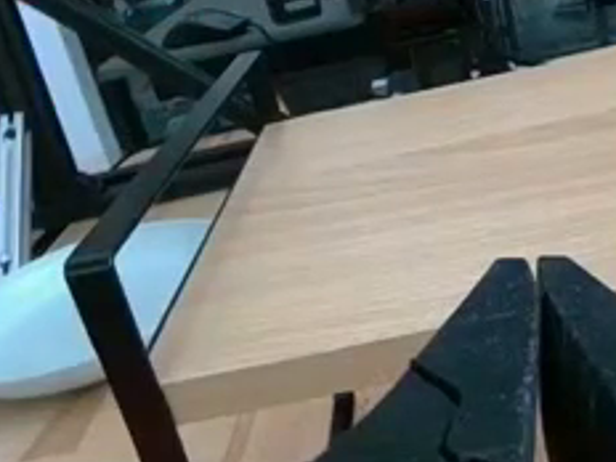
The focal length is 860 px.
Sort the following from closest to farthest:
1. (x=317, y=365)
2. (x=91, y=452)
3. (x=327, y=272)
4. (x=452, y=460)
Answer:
(x=452, y=460)
(x=317, y=365)
(x=327, y=272)
(x=91, y=452)

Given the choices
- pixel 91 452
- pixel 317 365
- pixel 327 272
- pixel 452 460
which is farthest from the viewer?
pixel 91 452

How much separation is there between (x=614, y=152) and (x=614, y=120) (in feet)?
0.104

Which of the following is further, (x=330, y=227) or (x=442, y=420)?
(x=330, y=227)

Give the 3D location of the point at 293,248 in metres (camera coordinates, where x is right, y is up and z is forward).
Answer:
(-0.003, -0.005, 0.262)

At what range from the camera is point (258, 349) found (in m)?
0.213

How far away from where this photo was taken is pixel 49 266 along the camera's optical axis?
2.226 ft

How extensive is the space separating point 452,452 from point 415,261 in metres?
0.173

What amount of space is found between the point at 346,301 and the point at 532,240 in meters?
0.052

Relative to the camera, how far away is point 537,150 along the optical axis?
0.920 feet

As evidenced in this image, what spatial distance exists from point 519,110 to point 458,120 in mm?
25

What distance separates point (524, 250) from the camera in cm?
22.1

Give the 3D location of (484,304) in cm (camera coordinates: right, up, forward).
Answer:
(1.9, -0.8, 8.9)

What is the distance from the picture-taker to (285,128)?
39.4 cm

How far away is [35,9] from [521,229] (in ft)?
2.175

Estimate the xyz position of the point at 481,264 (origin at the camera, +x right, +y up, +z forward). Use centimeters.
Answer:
(4.5, -0.9, 22.1)

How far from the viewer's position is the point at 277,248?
0.265 m

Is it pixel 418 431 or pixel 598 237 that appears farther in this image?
pixel 598 237

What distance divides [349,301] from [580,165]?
3.56 inches

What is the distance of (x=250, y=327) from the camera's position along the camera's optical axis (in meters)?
0.224

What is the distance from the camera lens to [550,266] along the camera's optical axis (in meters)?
0.097

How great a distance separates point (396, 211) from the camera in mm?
268

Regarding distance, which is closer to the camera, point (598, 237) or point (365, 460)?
point (365, 460)
